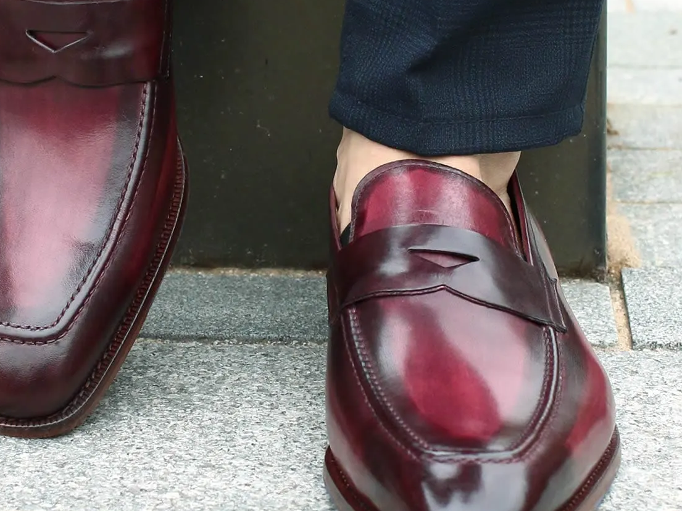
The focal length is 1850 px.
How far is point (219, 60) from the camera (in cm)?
89.3
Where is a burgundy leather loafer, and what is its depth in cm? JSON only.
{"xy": [65, 138], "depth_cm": 75.6}
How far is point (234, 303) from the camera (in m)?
0.88
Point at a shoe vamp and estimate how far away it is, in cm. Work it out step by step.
Position in the image: (49, 191)
Endpoints: (19, 326), (73, 87)
Size in pixels = sqrt((73 - 19)^2 + (326 - 87)^2) = 245 px
Actual size: about 10.0 cm
Distance from the camera = focal length * actual size / size in pixels = 1850 * 10.0 / 245 = 75.5 cm
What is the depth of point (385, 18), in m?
0.75
